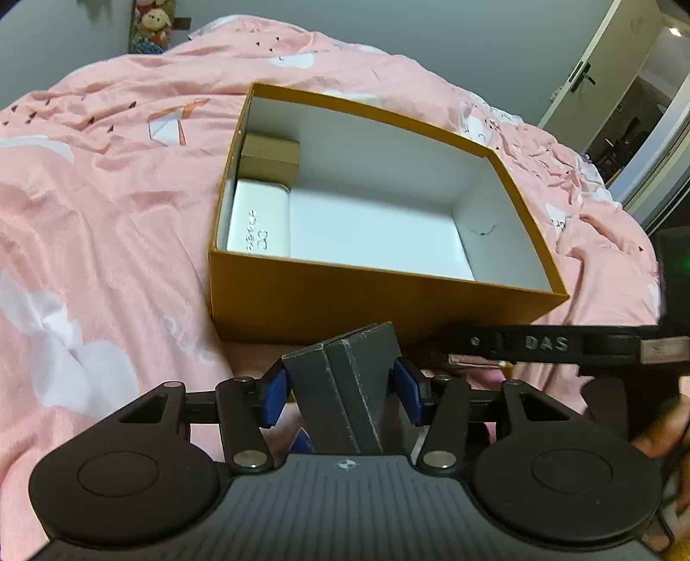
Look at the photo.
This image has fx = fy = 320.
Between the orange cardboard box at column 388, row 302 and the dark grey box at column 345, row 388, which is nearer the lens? The dark grey box.
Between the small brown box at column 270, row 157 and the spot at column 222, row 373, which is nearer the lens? The spot at column 222, row 373.
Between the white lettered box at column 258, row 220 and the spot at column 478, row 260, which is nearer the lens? The white lettered box at column 258, row 220.
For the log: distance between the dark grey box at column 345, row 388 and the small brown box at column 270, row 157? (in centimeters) 23.3 cm.
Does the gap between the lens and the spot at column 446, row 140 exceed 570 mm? No.
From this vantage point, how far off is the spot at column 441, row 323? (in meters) 0.253 m.
